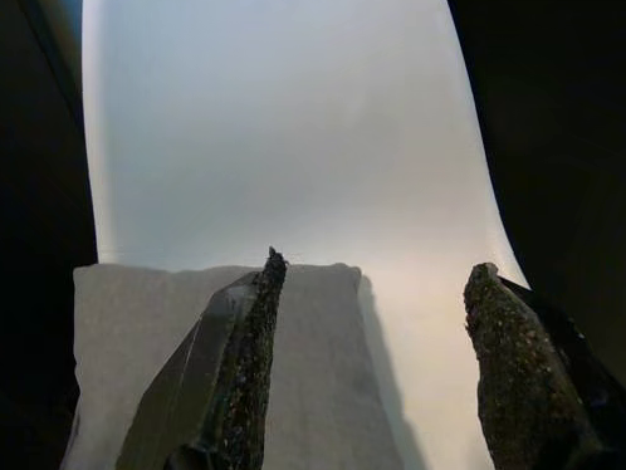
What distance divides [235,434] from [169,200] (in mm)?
422

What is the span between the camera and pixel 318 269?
493 millimetres

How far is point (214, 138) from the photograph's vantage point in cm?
45.8

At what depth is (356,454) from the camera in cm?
32.1

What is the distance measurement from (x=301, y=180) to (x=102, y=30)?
8.17 inches

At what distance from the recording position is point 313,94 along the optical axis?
1.460 ft

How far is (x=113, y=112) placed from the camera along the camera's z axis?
424 millimetres

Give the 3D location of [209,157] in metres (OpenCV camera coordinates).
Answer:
(-0.094, -0.071, 0.466)

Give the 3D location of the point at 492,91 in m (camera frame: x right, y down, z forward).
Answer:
(0.162, -0.130, 0.455)

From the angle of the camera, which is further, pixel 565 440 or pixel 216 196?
pixel 216 196

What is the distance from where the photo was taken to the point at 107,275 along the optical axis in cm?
47.5

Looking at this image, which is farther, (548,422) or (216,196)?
(216,196)

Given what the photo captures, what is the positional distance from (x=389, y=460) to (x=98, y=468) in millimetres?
184

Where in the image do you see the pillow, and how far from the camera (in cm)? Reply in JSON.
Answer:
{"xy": [314, 390], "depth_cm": 35.8}

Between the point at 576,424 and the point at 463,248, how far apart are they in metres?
0.444

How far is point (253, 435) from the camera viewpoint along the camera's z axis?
83 millimetres

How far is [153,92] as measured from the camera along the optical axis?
1.401 feet

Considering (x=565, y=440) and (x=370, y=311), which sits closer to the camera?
(x=565, y=440)
